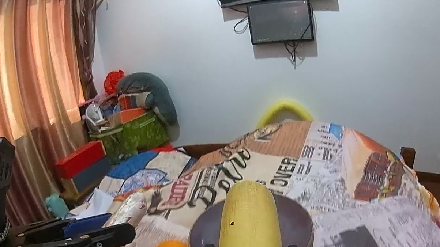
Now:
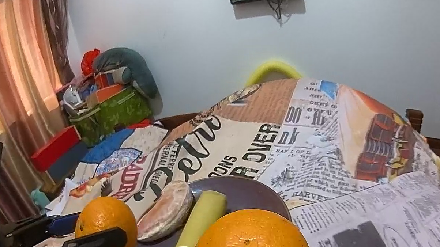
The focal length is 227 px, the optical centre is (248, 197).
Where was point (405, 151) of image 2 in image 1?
[394, 180]
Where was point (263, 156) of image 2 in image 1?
[285, 182]
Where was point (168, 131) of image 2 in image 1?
[191, 157]
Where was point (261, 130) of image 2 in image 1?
[283, 162]
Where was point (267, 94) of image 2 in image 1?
[287, 134]
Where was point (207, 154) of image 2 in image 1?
[241, 178]
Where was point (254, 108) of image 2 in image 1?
[276, 144]
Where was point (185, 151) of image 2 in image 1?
[223, 174]
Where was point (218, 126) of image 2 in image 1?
[248, 157]
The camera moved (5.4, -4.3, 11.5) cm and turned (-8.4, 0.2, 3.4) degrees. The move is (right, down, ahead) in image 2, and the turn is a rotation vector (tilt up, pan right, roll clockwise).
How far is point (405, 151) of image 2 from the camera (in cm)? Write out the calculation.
In image 1: (394, 180)
Lens distortion: too large to triangulate
Depth ≈ 35.5 cm
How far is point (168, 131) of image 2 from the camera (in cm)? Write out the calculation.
In image 1: (191, 157)
Lens distortion: too large to triangulate
Depth ≈ 94.9 cm
